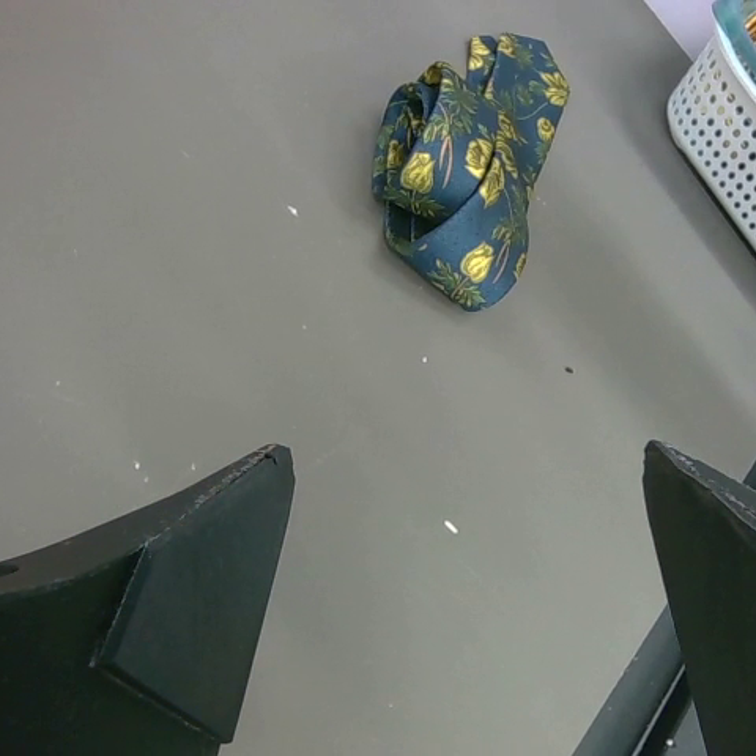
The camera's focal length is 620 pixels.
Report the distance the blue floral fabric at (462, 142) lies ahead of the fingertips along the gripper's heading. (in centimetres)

22.6

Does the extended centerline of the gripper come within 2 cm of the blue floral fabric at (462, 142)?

No.

